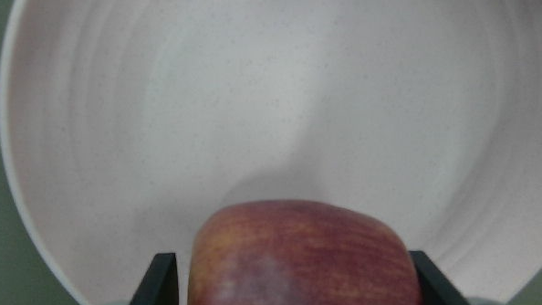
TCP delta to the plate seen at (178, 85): left: 3.9 centimetres, up: 6.8 centimetres, forward: 0.2 centimetres
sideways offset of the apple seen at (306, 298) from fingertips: right: 0.2 centimetres
